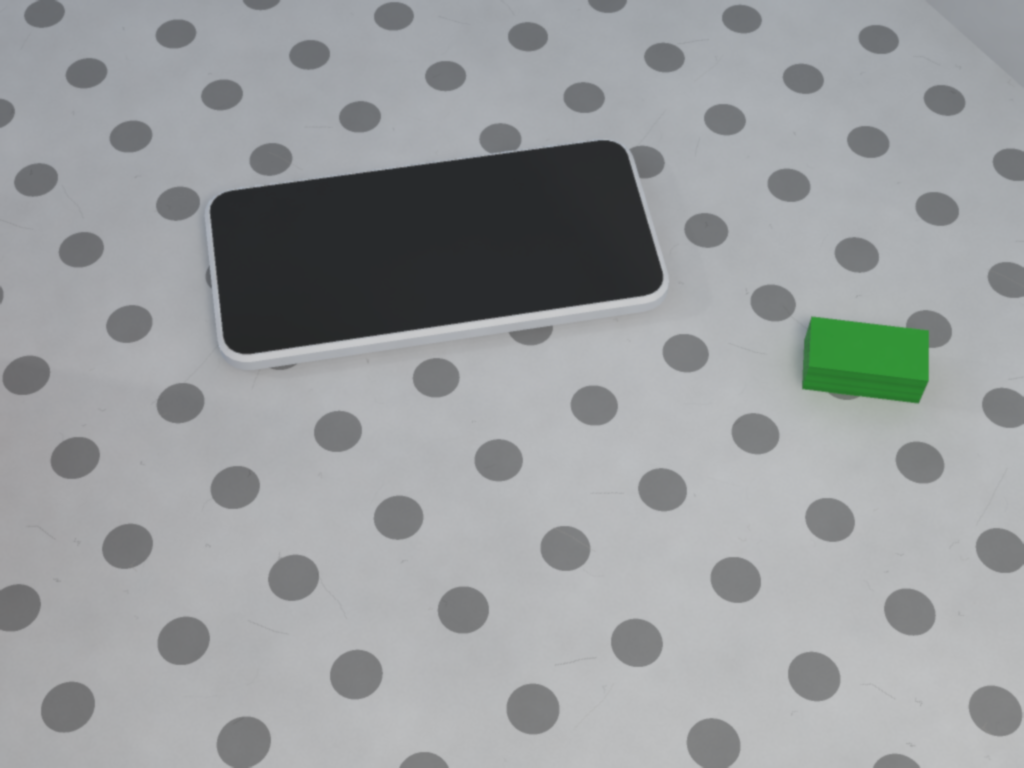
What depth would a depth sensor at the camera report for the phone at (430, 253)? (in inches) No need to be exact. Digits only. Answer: 21
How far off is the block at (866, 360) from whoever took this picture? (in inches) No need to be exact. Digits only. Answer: 20
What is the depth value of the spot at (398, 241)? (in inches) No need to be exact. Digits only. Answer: 21
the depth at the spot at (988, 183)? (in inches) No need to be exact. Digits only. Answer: 23
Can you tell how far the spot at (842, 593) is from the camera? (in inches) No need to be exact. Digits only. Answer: 19
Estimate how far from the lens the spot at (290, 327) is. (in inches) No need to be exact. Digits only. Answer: 21
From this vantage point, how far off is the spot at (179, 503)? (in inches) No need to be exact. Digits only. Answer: 20
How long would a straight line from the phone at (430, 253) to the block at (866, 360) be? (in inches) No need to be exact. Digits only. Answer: 6
